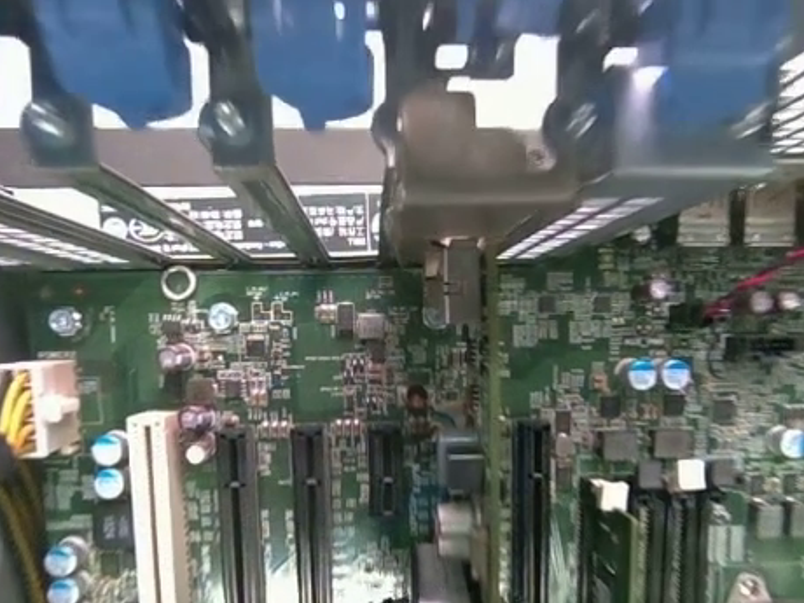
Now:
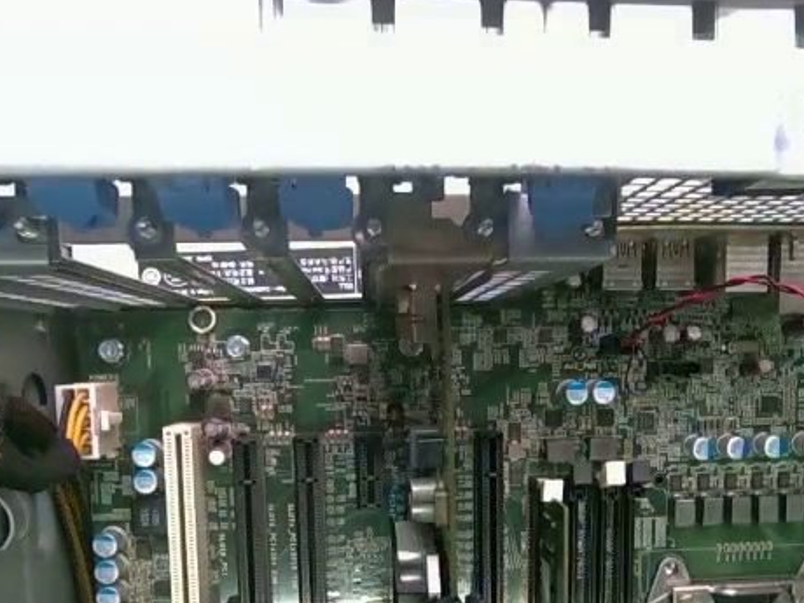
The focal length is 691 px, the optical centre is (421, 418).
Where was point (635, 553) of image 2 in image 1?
[706, 568]
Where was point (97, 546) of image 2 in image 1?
[50, 562]
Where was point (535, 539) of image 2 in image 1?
[587, 553]
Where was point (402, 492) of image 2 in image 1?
[425, 495]
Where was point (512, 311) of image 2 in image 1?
[562, 274]
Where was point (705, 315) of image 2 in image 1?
[798, 279]
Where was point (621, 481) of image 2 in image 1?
[698, 485]
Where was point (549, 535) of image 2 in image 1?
[609, 551]
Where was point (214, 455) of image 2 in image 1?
[192, 451]
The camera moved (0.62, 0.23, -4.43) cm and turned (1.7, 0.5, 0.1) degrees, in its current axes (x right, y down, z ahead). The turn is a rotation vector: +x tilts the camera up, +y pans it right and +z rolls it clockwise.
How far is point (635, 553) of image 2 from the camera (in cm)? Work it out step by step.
Match in image 1: (706, 568)
Lens distortion: small
Corrected for the turn = (706, 568) rotated by (-1.7, -0.5, -0.1) degrees = (701, 589)
Disparity in x = 701 - 635 = 66 px
Pixels from centre = 701 - 421 = 280 px
Depth = (focal length * move right - pixels from centre * move ahead) / disparity = (691 * 0.62 - 280 * (-4.43)) / 66 = (428.42 - (-1240.4)) / 66 = 1668.82 / 66 = 25.3 cm
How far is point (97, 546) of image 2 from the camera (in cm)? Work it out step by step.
Match in image 1: (50, 562)
Lens distortion: small
Corrected for the turn = (50, 562) rotated by (-1.7, -0.5, -0.1) degrees = (40, 585)
Disparity in x = 40 - 97 = -57 px
Pixels from centre = 40 - 421 = -381 px
Depth = (focal length * move right - pixels from centre * move ahead) / disparity = (691 * 0.62 - (-381) * (-4.43)) / (-57) = (428.42 - 1687.83) / (-57) = -1259.41 / (-57) = 22.1 cm
